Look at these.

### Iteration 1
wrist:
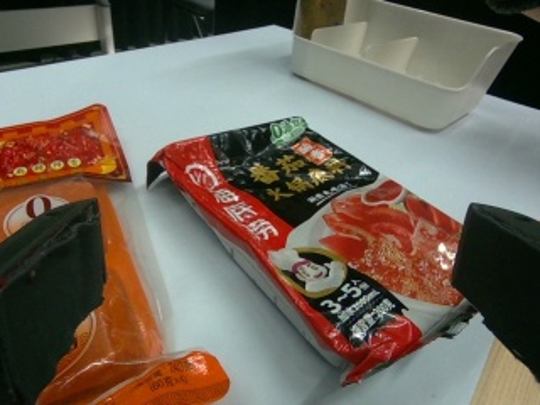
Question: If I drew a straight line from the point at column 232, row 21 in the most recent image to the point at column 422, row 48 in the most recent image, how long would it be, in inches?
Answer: 49.1 inches.

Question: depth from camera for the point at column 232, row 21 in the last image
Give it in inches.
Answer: 60.7 inches.


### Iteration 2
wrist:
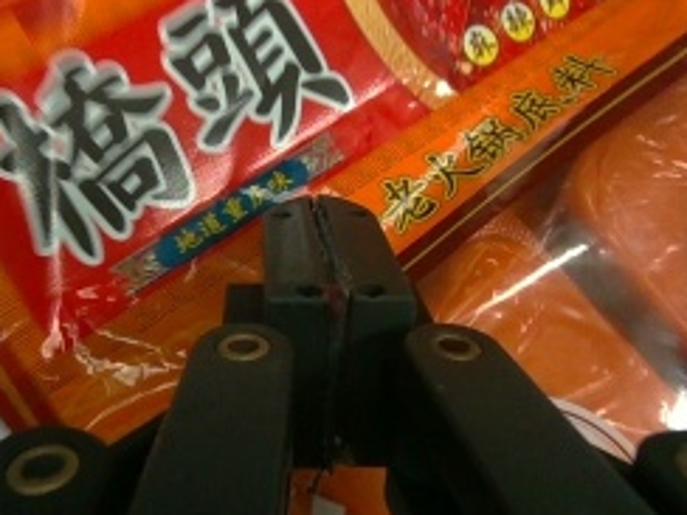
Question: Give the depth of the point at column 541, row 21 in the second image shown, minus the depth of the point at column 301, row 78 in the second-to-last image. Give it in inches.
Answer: -14.2 inches.

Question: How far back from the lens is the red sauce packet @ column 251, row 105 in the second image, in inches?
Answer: 4.6 inches.


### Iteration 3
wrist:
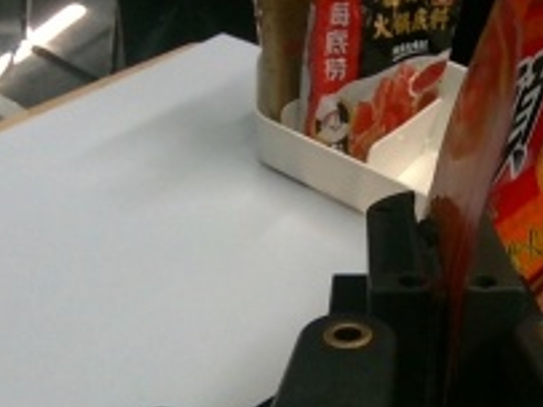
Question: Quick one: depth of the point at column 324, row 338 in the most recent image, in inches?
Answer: 2.9 inches.

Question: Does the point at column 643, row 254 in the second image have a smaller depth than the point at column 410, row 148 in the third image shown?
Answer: Yes.


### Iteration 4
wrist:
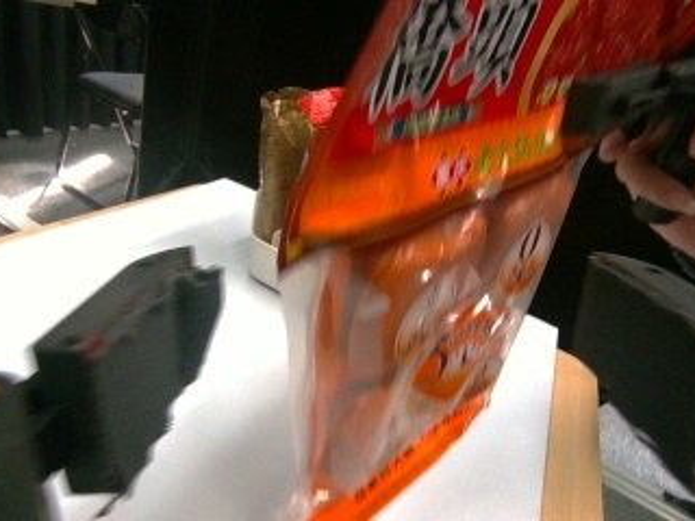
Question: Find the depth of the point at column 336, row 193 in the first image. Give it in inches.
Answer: 10.0 inches.

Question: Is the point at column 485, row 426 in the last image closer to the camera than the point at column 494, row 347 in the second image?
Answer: No.

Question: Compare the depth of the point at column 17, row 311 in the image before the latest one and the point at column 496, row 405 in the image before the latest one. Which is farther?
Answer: The point at column 17, row 311 in the image before the latest one.

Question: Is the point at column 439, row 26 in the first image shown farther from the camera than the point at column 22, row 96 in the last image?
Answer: No.

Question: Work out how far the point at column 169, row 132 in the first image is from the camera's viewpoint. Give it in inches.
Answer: 12.9 inches.

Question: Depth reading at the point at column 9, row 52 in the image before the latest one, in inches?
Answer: 78.1 inches.

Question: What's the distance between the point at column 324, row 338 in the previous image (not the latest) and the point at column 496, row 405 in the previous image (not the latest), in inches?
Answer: 1.1 inches.

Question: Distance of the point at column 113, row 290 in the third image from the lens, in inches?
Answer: 15.1 inches.

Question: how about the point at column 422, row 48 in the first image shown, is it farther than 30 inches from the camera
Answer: No.

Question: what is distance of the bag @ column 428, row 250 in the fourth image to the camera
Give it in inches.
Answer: 6.8 inches.

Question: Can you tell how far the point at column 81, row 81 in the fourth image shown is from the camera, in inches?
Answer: 66.1 inches.

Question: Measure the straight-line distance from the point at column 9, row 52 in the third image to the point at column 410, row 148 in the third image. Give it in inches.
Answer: 71.0 inches.

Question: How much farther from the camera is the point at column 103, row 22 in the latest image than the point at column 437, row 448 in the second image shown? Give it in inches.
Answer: 59.3 inches.

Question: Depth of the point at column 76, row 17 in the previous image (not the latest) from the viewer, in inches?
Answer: 88.2 inches.

